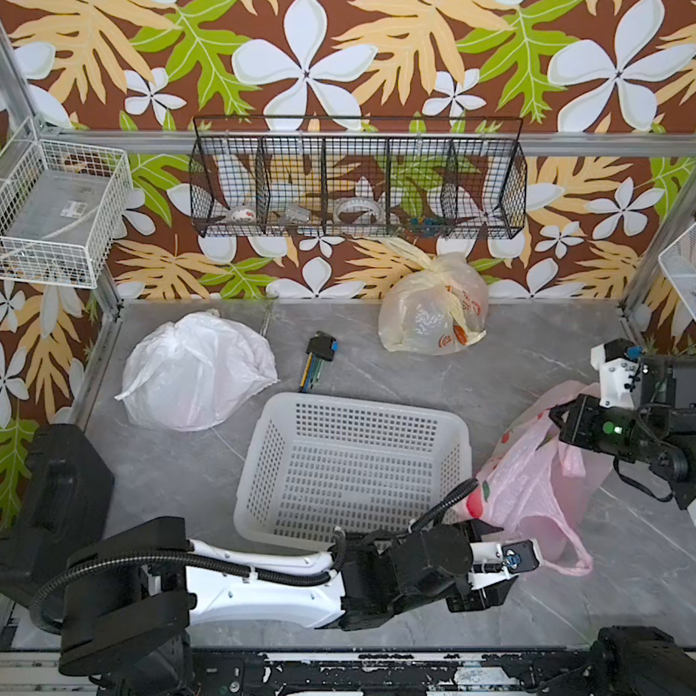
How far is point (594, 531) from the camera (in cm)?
90.5
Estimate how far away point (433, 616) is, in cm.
82.1
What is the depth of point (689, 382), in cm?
56.0
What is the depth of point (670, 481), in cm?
52.9
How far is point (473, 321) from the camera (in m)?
1.122
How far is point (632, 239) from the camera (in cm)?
113.3
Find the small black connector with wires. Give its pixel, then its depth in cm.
(321, 349), 112.4 cm
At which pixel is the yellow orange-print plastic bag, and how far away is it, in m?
(439, 309), 1.068 m
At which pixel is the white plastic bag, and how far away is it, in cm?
(223, 366), 96.6 cm
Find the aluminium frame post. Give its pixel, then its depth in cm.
(689, 210), 104.8 cm
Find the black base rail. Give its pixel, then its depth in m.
(563, 680), 0.748 m
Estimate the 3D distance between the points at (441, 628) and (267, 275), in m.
0.784
